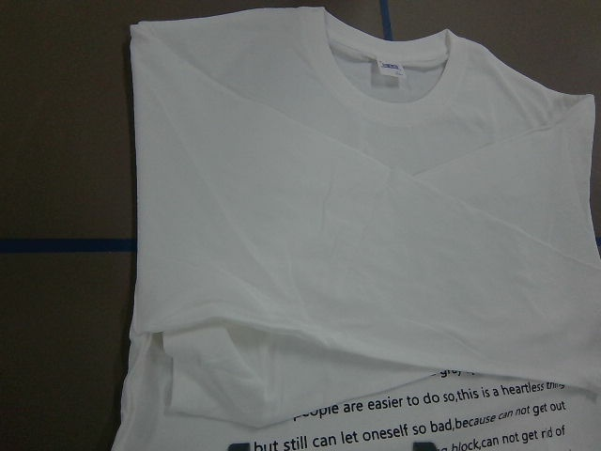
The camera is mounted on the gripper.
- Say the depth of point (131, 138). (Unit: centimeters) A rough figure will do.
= 35
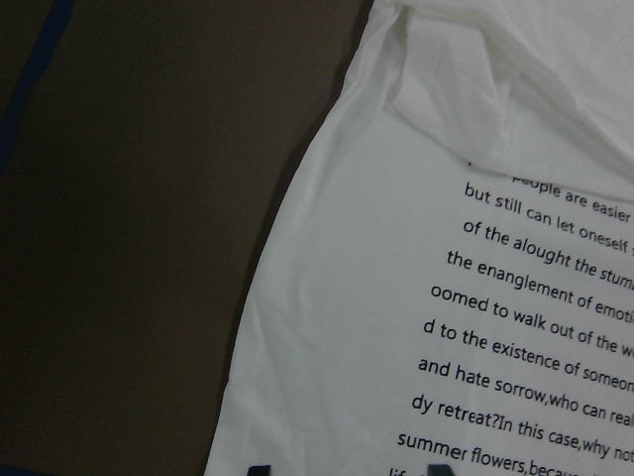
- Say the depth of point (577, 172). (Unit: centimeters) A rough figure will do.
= 30
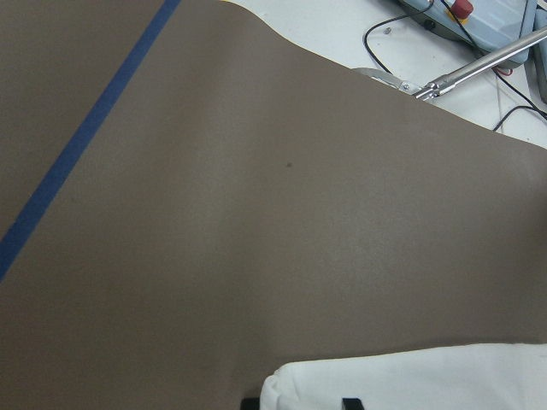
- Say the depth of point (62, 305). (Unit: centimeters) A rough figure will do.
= 19
